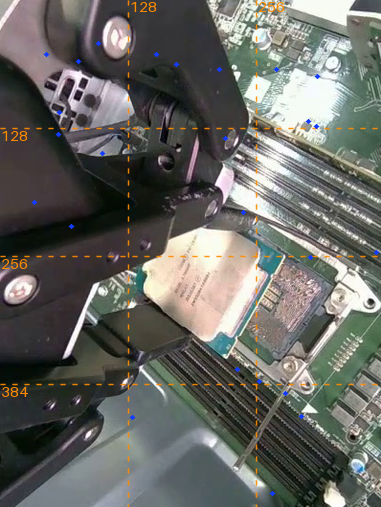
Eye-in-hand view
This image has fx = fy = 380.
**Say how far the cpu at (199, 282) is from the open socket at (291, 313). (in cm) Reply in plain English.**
Straight-line distance, the cpu at (199, 282) to the open socket at (291, 313): 8.5 cm.

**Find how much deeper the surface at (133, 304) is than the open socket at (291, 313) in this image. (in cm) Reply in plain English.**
Relative to the open socket at (291, 313), the surface at (133, 304) is further back by 6.0 cm.

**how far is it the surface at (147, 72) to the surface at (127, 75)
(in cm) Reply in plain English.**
The vector from the surface at (147, 72) to the surface at (127, 75) has a length of 2.1 cm.

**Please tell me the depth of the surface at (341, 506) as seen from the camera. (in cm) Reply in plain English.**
From the look of it, the surface at (341, 506) is 18.1 cm from the camera.

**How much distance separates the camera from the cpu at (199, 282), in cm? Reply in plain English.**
The depth of the cpu at (199, 282) is 14.4 cm.

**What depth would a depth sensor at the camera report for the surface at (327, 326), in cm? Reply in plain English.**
The camera is separated from the surface at (327, 326) by 19.9 cm.

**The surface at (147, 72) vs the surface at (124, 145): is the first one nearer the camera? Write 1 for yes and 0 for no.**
1

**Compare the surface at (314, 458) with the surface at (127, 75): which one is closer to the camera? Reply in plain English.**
Looking at the surface at (314, 458) and the surface at (127, 75), the camera sits closer to the surface at (127, 75).

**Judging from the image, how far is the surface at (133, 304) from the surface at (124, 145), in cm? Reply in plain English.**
From the surface at (133, 304) to the surface at (124, 145) it is 11.4 cm.

